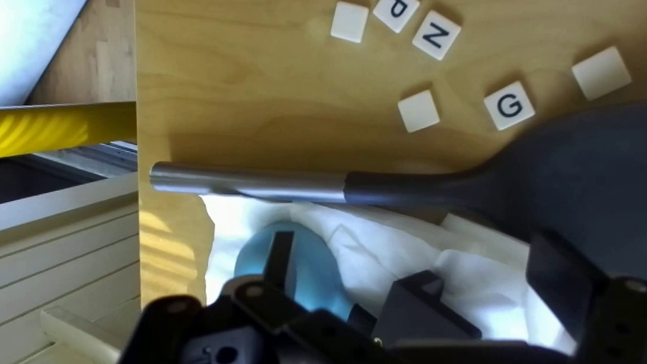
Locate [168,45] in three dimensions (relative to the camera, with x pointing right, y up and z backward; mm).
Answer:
(-108, 95, -307)

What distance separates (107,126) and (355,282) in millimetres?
569

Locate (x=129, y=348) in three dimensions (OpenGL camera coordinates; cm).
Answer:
(-4.2, -3.6, -9.3)

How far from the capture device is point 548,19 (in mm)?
210

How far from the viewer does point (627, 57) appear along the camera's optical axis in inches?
7.87

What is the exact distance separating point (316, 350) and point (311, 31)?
216 millimetres

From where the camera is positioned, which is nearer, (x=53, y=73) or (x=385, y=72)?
(x=385, y=72)

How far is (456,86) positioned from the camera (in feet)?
0.774

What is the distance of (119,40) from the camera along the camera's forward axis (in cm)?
132.9

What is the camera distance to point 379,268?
9.98 inches

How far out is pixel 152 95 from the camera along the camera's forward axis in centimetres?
32.3

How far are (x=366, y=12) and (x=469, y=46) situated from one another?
6.0 centimetres

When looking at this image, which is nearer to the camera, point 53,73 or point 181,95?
point 181,95

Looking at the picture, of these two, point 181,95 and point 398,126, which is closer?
point 398,126

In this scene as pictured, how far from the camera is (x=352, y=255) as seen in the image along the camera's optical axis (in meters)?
0.260

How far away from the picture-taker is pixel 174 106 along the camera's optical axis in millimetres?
318

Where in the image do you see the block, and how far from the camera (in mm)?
[419, 111], 246 mm

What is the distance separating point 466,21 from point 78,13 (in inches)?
58.16
